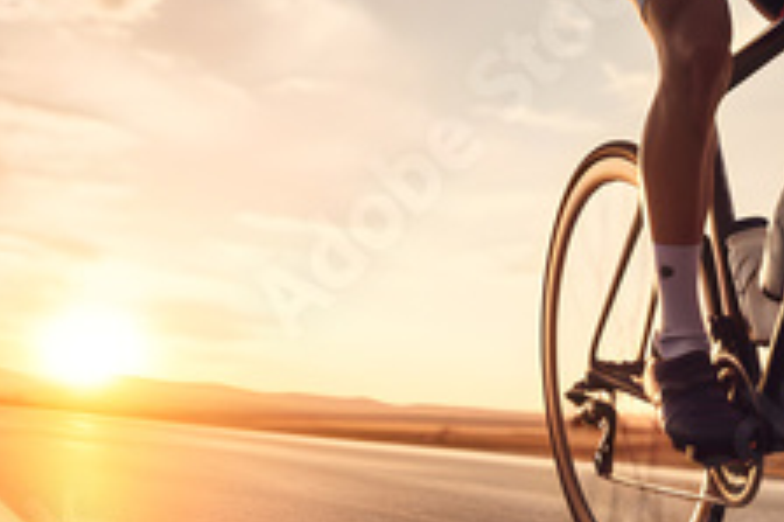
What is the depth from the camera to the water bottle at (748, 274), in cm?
313.3
